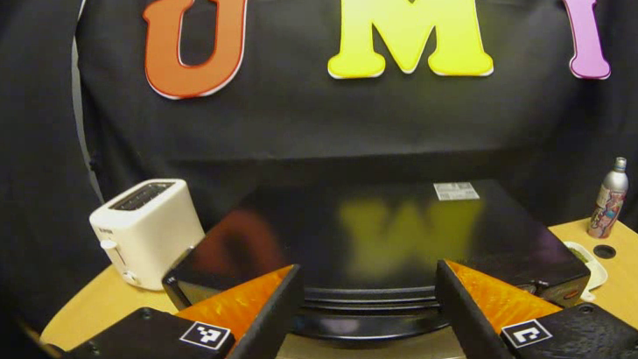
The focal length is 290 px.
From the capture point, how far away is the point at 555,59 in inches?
15.46

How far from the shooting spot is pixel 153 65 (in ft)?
1.69

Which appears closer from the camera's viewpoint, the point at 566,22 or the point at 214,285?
the point at 214,285

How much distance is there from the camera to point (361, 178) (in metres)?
0.53

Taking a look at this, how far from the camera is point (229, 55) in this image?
0.50m

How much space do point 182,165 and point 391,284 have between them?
55.0 cm

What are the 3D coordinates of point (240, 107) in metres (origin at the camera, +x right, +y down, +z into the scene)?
(-0.162, -0.157, 0.527)

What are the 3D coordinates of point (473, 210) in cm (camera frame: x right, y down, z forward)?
(14.3, 3.7, 23.2)

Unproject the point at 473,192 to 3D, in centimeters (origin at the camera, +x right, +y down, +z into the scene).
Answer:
(16.5, 1.9, 26.8)

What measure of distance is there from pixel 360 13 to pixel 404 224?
458mm

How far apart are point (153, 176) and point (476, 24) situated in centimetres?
81.4

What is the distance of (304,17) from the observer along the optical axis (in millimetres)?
463

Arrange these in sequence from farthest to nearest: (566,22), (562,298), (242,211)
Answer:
(566,22)
(242,211)
(562,298)

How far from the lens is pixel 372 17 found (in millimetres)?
445

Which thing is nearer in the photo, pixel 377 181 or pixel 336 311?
pixel 336 311

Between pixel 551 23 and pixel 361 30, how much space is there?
452 mm

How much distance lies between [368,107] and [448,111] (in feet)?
0.52

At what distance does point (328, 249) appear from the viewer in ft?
0.70

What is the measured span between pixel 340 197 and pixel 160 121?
19.11 inches

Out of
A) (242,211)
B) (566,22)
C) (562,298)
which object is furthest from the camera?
(566,22)

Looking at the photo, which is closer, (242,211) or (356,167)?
(242,211)

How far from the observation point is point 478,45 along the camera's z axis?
42.5 centimetres

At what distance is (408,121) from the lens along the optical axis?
49.5 cm
